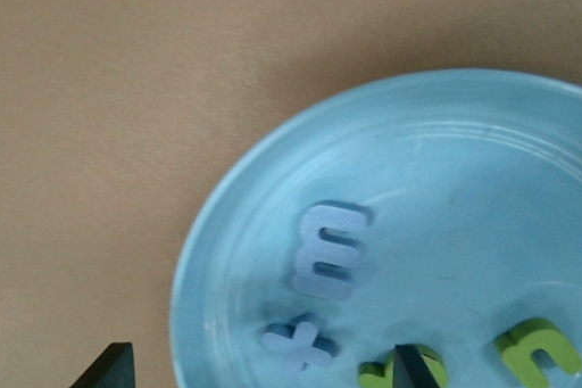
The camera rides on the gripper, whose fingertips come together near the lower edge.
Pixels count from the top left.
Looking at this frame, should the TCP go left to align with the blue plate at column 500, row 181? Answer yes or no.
No
